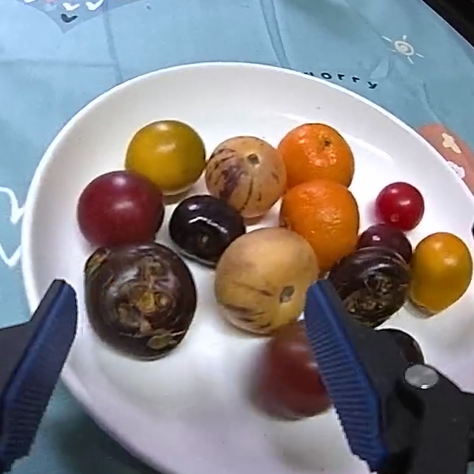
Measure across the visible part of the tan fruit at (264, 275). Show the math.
Real size: about 4.6 cm
Edges: (239, 329), (287, 229)
Size in the image = sqrt((287 - 239)^2 + (329 - 229)^2) = 111 px
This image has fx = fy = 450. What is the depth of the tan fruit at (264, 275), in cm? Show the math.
Depth = focal length * real size / size in the image = 450 * 4.6 / 111 = 18.6 cm
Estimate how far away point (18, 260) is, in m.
0.205
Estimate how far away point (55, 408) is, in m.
0.161
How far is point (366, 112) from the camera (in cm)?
28.6
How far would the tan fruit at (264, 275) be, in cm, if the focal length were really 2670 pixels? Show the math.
Depth = focal length * real size / size in the image = 2670 * 4.6 / 111 = 110.6 cm
